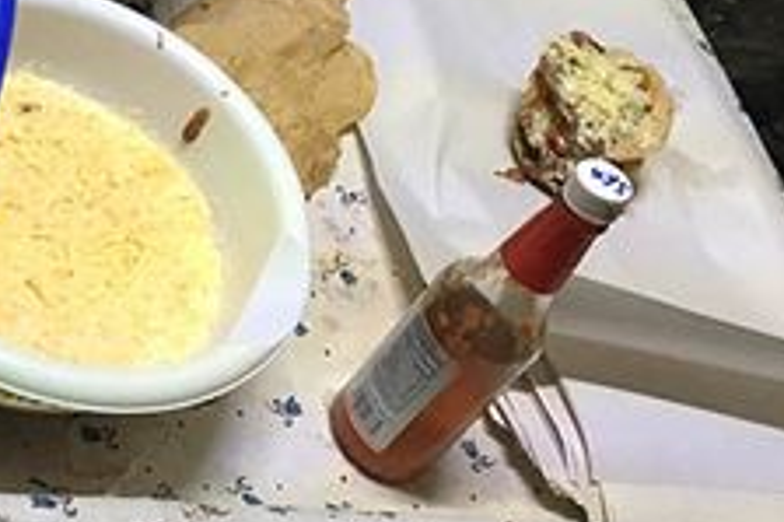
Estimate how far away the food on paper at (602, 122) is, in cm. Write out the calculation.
Endpoints: (557, 36), (557, 192)
Actual span: about 10.8 cm
Span in pixels = 192 - 36 = 156 px
Focal length: about 1640 px
Distance = focal length * actual span / span in pixels = 1640 * 10.8 / 156 = 113.5 cm
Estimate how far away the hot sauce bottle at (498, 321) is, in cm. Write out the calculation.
Endpoints: (623, 169), (351, 464)
Actual span: about 19.8 cm
Span in pixels = sqrt((623 - 351)^2 + (464 - 169)^2) = 401 px
Distance = focal length * actual span / span in pixels = 1640 * 19.8 / 401 = 81.0 cm
